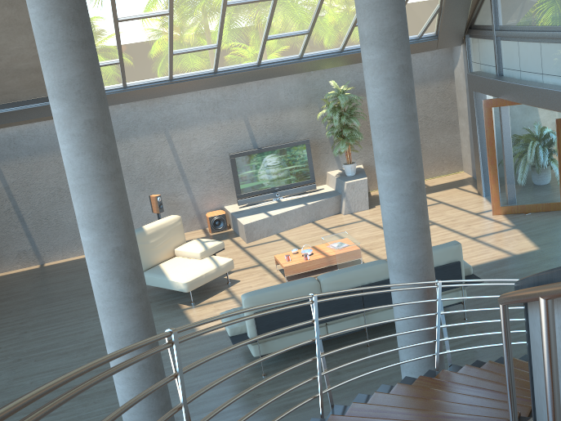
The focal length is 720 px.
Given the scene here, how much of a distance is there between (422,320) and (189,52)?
6.90 meters

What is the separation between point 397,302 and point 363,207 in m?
7.66

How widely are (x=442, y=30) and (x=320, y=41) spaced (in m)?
2.34

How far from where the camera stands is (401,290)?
5415mm

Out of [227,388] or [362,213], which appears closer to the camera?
[227,388]

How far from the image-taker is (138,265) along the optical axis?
5370 millimetres

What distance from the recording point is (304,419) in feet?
23.2

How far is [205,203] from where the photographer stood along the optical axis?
14058mm

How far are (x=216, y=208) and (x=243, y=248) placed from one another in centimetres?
180

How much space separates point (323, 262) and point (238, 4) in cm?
393

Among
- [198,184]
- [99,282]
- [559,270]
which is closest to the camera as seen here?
[559,270]

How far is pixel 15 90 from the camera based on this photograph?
37.1 feet

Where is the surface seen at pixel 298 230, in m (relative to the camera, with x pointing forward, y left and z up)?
(13.05, -0.33, -0.37)

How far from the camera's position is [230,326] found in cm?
813

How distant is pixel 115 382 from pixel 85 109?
2.07 metres

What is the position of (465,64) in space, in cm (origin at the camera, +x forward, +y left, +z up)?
(1388, -361, 285)

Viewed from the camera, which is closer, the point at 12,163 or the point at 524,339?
the point at 524,339

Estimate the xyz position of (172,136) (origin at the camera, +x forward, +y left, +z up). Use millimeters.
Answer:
(13619, 2013, 1379)

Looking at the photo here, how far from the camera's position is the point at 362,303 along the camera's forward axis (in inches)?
321

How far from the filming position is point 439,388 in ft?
17.3

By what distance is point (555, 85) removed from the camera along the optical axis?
995 cm

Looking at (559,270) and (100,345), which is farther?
(100,345)

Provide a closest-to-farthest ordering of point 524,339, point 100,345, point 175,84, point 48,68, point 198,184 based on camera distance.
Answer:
point 48,68
point 524,339
point 100,345
point 175,84
point 198,184
